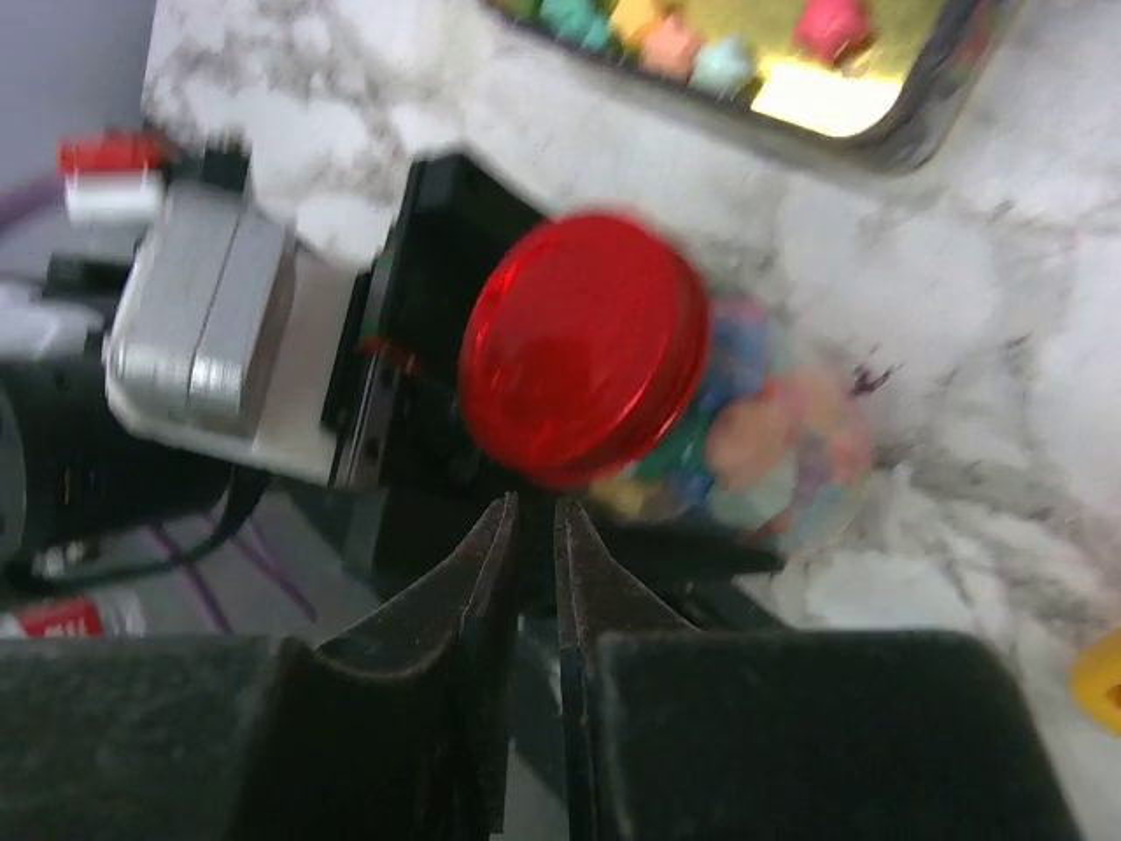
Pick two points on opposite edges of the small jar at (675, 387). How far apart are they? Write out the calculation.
Physical size: about 6.5 cm
Edge pixels: (604, 514), (728, 294)
Size in pixels = sqrt((728 - 604)^2 + (514 - 294)^2) = 253 px
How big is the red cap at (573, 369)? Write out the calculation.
Physical size: about 5.9 cm
Edge pixels: (522, 472), (644, 229)
Size in pixels = sqrt((644 - 522)^2 + (472 - 229)^2) = 272 px
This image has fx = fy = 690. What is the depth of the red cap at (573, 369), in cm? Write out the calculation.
Depth = focal length * physical size / size in pixels = 690 * 5.9 / 272 = 15.0 cm
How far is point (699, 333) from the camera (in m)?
0.14
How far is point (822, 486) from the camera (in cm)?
18.8
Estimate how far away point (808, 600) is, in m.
0.26
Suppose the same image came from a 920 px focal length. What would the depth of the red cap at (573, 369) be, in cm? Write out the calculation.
Depth = focal length * physical size / size in pixels = 920 * 5.9 / 272 = 20.0 cm
